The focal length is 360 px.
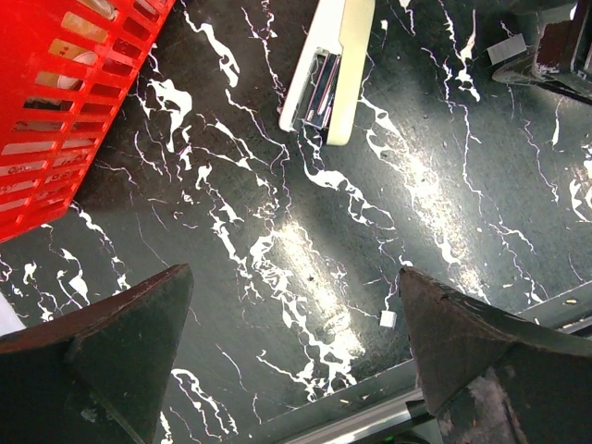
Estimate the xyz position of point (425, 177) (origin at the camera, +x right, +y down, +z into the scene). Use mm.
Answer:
(102, -38, 287)

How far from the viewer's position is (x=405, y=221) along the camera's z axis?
0.29 m

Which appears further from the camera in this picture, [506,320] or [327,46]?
[327,46]

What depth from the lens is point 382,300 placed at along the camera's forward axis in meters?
0.31

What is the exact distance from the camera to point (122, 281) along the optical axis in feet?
1.06

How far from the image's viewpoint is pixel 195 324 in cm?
32.6

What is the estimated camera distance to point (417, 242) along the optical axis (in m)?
0.30

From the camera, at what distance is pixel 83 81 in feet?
0.73

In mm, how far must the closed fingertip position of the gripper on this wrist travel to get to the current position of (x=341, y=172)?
159

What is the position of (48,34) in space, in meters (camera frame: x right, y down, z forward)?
(-0.122, -0.094, 0.176)

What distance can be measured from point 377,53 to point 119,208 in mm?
247

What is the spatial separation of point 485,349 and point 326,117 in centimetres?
21.0

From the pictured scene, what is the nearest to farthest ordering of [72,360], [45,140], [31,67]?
[72,360]
[31,67]
[45,140]

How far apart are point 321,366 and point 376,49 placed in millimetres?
269

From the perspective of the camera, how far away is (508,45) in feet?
0.85

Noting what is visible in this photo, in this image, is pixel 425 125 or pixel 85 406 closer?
pixel 85 406

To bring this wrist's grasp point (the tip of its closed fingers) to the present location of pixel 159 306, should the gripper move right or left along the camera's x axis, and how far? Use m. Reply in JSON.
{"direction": "left", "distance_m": 0.043}

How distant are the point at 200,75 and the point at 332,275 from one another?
195 mm

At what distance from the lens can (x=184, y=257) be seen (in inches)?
12.39

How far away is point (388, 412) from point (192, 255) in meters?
0.23

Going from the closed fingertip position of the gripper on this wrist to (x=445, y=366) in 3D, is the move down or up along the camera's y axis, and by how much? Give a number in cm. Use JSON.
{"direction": "down", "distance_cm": 2.1}

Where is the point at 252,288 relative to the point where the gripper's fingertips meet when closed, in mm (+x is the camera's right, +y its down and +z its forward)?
(-37, 35, 166)

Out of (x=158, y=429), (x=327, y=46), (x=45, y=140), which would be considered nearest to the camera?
(x=45, y=140)

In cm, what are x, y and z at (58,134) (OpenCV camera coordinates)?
(-15.3, -5.8, 22.9)

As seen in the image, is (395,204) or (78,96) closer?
(78,96)

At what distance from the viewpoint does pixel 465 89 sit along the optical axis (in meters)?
0.27

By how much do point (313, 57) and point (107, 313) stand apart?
8.80 inches
